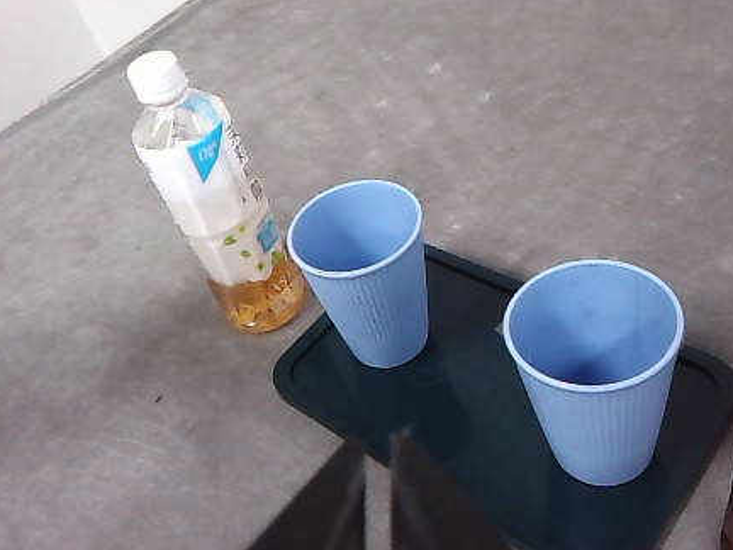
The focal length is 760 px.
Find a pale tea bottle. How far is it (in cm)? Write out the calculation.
Location: (218, 204)
Edge pixels: (144, 55), (280, 327)
Size in the image = sqrt((280 - 144)^2 + (327 - 55)^2) = 304 px
Real size: about 20.9 cm
Distance = focal length * real size / size in the image = 760 * 20.9 / 304 = 52.2 cm
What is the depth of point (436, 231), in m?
0.60
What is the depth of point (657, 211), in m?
0.56
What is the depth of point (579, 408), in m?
0.36
